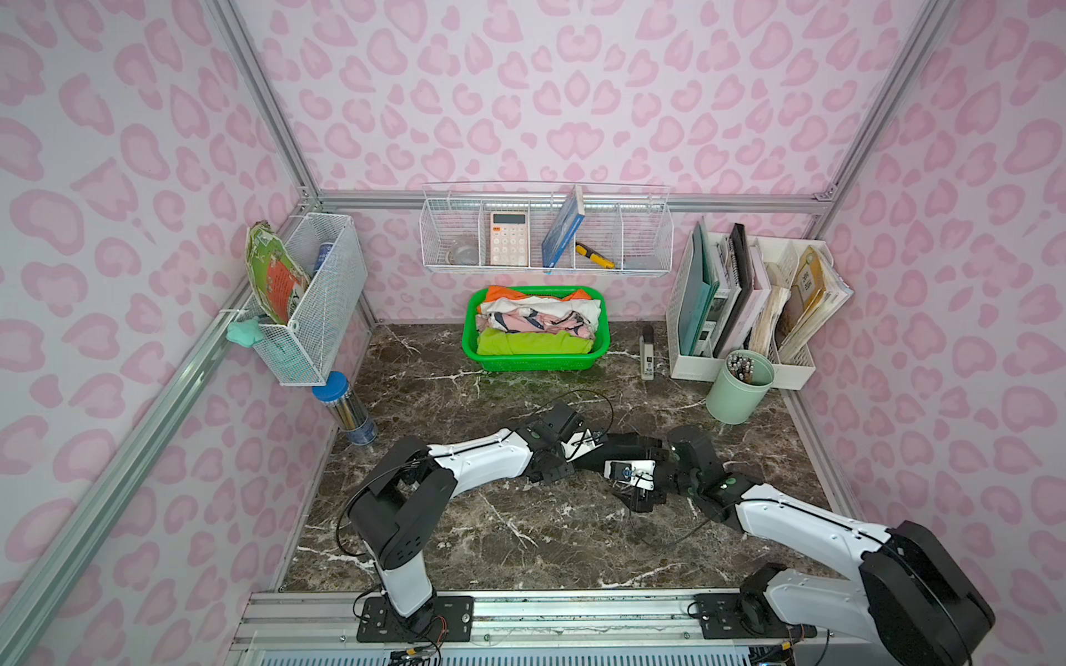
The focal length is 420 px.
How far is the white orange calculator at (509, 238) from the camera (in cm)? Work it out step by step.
True size ≈ 12.9 cm
Edge pixels: (509, 210), (509, 266)
Size in the image = 266 − 210 = 56 px
Depth = focal length × true size ÷ size in the image = 420 × 12.9 ÷ 56 = 96.8 cm
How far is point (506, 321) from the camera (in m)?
1.060
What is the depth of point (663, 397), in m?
1.060
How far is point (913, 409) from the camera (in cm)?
79.6
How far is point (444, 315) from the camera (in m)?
1.264
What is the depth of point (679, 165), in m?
0.932
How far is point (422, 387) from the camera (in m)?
1.086
